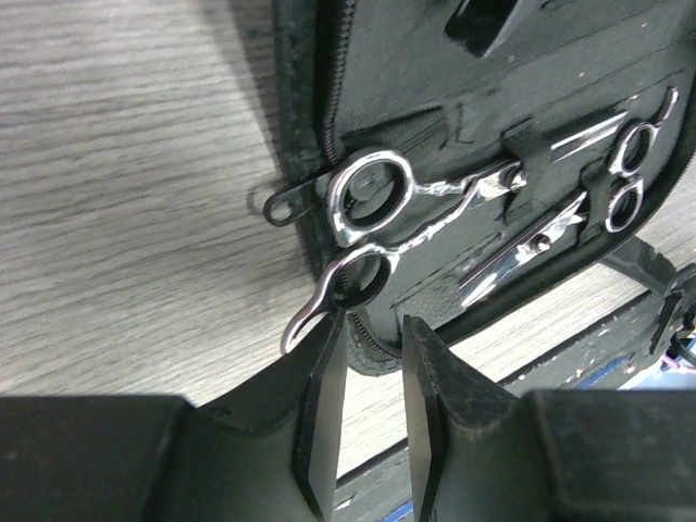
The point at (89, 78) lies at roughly 10 cm from the camera.
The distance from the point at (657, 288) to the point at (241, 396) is 36 cm.
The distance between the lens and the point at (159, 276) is 13 cm.
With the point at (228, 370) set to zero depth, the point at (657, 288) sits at 18 cm.
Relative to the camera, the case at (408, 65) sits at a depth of 13 cm.
